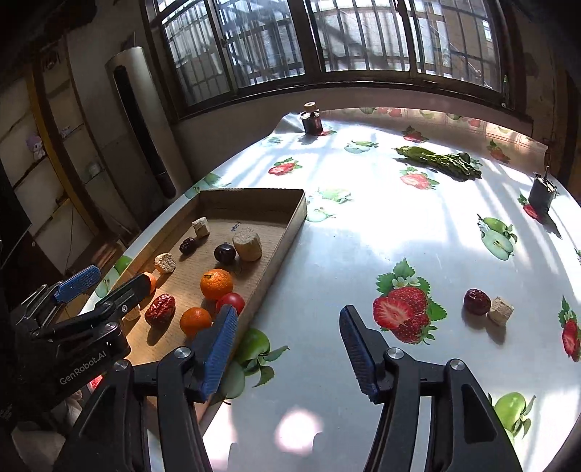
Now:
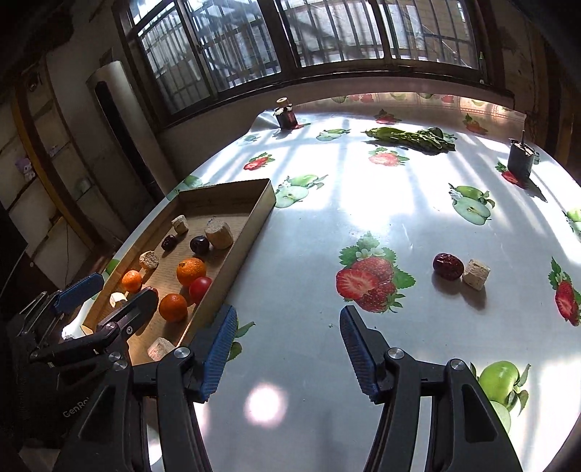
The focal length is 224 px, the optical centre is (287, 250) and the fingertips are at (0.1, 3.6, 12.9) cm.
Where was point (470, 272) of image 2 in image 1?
[496, 310]
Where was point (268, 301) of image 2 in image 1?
[301, 324]
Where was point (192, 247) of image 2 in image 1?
[216, 255]
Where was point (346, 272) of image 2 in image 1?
[383, 300]
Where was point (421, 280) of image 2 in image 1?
[451, 313]
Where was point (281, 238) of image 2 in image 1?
[314, 256]
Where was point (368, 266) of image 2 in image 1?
[403, 295]
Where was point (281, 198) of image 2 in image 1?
[312, 211]
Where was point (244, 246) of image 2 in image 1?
[276, 262]
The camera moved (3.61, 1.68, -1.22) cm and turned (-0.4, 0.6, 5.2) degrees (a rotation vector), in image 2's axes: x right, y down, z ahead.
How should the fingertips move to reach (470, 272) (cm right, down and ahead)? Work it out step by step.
Same point in image 1: (496, 310)
Lens distortion: too large to triangulate
Depth ~ 14.7 cm
Right of the camera ~ 16.1 cm
Down from the camera ~ 1.9 cm
From the fingertips = (right, down, depth) - fingertips = (16.1, 1.9, 14.7) - (0.1, 3.6, 12.9) = (16.0, -1.7, 1.8) cm
Would closing now pinch that exact spot? no
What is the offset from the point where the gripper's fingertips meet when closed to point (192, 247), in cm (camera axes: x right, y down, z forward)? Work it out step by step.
Same point in image 1: (216, 255)
Lens distortion: too large to triangulate
Depth ~ 27.3 cm
Right of the camera ~ -12.4 cm
Down from the camera ~ -0.5 cm
From the fingertips = (right, down, depth) - fingertips = (-12.4, -0.5, 27.3) - (0.1, 3.6, 12.9) = (-12.5, -4.1, 14.4) cm
Would closing now pinch that exact spot? no
